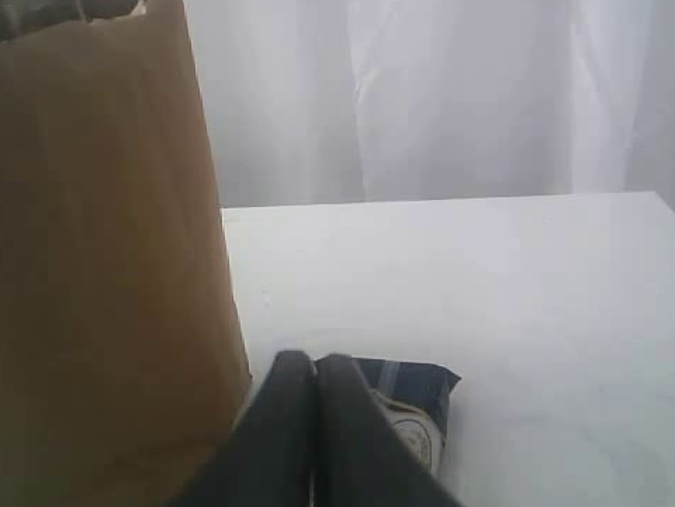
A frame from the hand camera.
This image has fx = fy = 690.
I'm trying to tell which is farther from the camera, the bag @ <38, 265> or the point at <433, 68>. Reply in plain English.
Measured from the camera, the farther of the bag @ <38, 265> and the point at <433, 68> is the point at <433, 68>.
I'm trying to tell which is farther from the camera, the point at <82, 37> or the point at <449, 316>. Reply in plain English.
Measured from the camera, the farther of the point at <82, 37> and the point at <449, 316> is the point at <449, 316>.
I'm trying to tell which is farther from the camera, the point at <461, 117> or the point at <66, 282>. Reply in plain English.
Measured from the camera, the farther of the point at <461, 117> and the point at <66, 282> is the point at <461, 117>.
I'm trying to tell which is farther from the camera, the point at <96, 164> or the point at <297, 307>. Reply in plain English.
Measured from the camera, the farther of the point at <96, 164> and the point at <297, 307> is the point at <297, 307>.
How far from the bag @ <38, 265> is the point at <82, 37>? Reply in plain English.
The point at <82, 37> and the bag @ <38, 265> are 8.9 cm apart.
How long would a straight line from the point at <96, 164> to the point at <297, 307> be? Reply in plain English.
A straight line from the point at <96, 164> to the point at <297, 307> would be 31.8 cm long.
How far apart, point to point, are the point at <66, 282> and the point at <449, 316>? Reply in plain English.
A string stretched from the point at <66, 282> to the point at <449, 316> would measure 33.1 cm.
